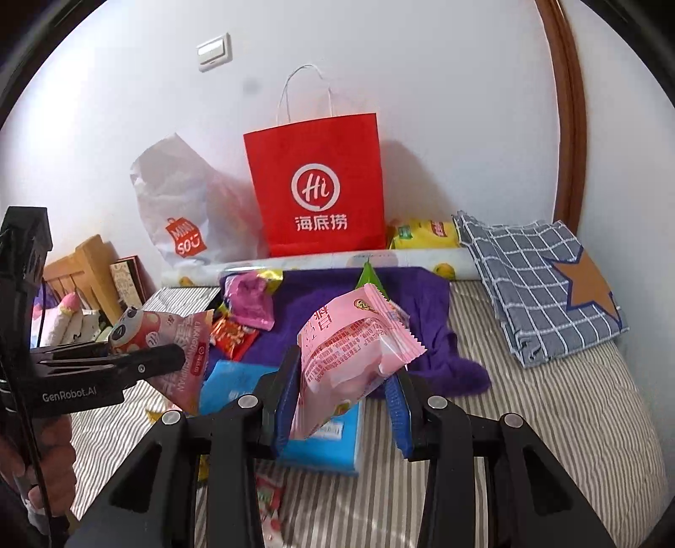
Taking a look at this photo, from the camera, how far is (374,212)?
0.421 m

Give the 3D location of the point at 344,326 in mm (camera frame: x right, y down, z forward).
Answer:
(1, 15, 102)

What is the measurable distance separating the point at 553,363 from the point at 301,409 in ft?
1.066

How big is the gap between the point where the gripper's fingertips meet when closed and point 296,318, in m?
0.254

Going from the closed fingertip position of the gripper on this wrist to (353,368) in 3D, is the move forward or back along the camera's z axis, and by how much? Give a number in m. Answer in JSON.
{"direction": "back", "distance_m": 0.034}

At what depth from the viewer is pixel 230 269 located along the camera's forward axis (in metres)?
0.447

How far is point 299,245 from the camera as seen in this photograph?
48.3cm

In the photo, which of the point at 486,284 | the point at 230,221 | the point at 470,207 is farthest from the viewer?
the point at 470,207

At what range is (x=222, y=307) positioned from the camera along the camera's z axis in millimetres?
373

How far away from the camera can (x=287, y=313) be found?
384 mm

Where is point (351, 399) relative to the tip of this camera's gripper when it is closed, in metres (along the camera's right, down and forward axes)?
(0.002, 0.009, -0.031)

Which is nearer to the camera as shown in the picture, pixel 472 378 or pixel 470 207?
pixel 472 378

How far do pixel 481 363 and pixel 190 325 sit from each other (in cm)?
30.4

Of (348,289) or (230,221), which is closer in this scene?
(348,289)

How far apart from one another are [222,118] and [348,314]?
23.36 inches

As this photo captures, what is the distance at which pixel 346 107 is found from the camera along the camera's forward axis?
1.417ft

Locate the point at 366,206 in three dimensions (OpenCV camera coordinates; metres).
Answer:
(0.040, -0.134, 0.417)

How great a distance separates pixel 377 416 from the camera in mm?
239

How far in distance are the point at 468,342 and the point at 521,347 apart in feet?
0.241

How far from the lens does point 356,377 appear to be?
0.096 meters

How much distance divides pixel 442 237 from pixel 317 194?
0.245m

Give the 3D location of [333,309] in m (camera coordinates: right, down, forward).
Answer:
(-0.004, 0.009, 0.110)

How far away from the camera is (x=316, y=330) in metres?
0.108

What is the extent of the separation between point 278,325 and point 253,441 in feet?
1.020

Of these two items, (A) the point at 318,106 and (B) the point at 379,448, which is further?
(A) the point at 318,106

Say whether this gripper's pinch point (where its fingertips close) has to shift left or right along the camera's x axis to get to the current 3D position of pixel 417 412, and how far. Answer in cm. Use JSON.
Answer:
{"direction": "right", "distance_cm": 2.2}

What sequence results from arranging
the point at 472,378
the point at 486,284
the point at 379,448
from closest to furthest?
the point at 379,448, the point at 472,378, the point at 486,284
